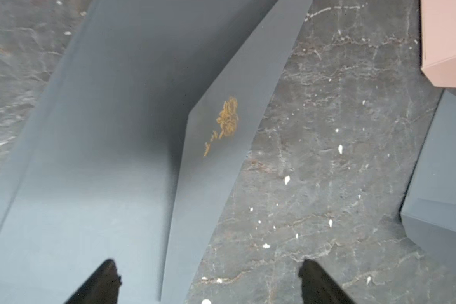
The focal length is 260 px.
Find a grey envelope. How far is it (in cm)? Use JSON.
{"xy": [118, 110], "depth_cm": 13.9}
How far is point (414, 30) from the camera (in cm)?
20.9
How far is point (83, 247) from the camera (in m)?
0.14
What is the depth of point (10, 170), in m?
0.13
